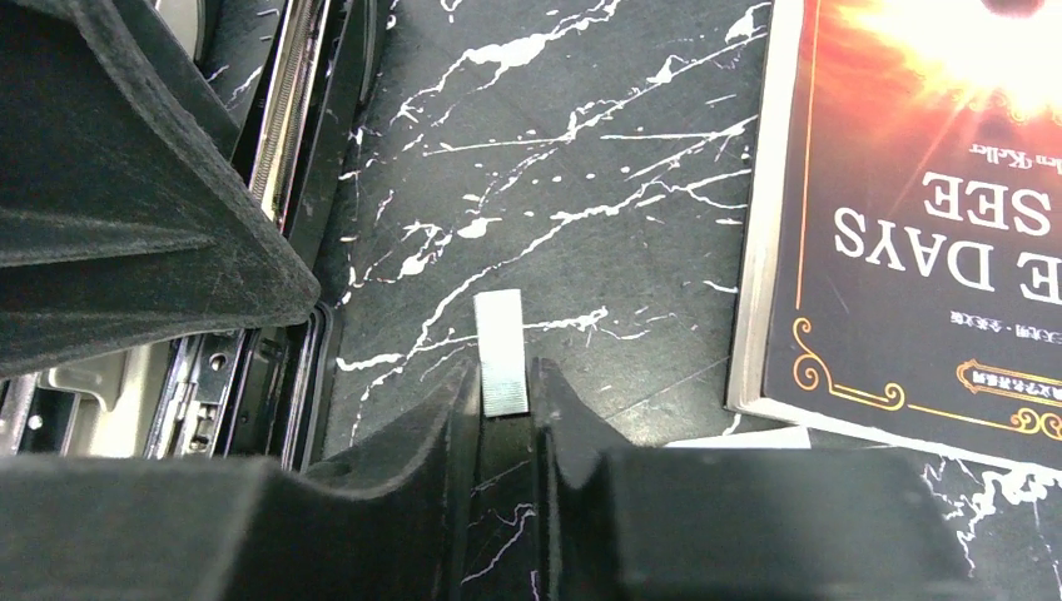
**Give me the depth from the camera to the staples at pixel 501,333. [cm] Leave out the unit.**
14.8

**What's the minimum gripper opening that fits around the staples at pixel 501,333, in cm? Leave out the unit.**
1.2

